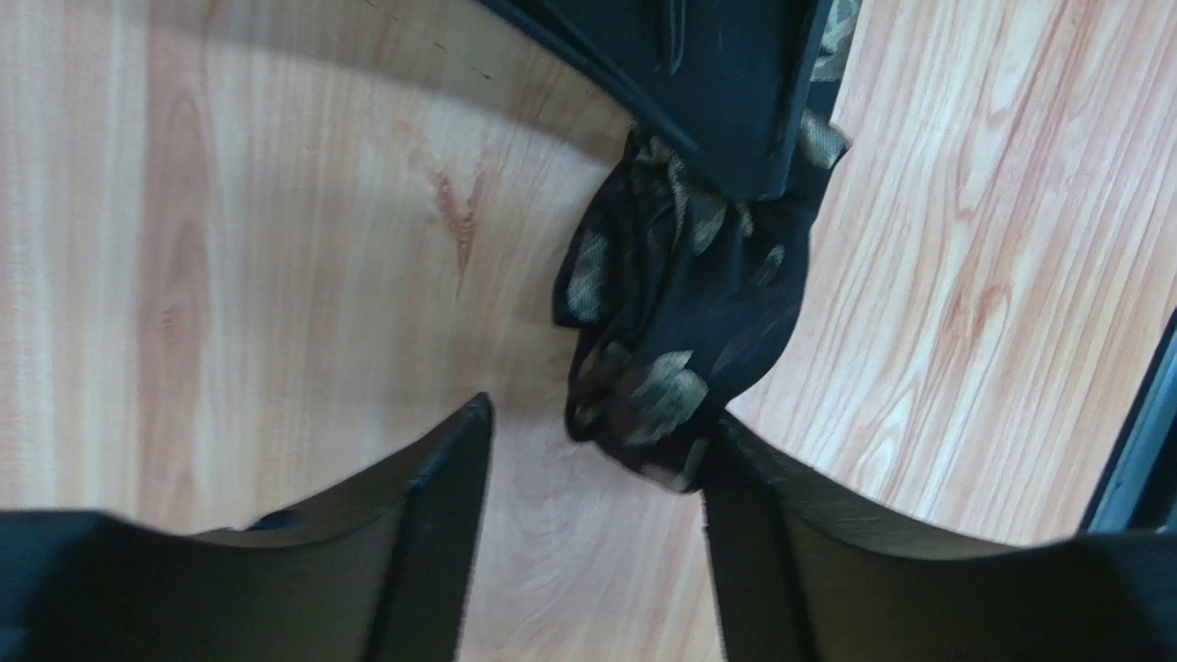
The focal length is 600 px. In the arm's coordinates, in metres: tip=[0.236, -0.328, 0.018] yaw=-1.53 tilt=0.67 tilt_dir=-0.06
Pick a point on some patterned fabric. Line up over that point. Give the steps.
Patterned fabric: at (680, 281)
Going straight down, the gripper lands at: (593, 412)
Offset right in the picture ≈ 0.016 m
Offset up in the picture ≈ 0.035 m
Picture right, in the arm's axes = (cos(yaw), sin(yaw)) = (cos(-1.53), sin(-1.53)) = (0.041, -0.999)
Picture up, in the arm's axes = (-sin(yaw), cos(yaw)) = (0.999, 0.041)
Move = offset right × picture right + offset up × picture up = 0.016 × (0.041, -0.999) + 0.035 × (0.999, 0.041) = (0.036, -0.015) m
Goal = tip + move = (0.236, -0.328) + (0.036, -0.015) = (0.272, -0.343) m
Length of the move = √(0.036² + (-0.015)²) = 0.039 m
Lined up already (within 0.02 m)? 0.039 ≥ 0.02, so no
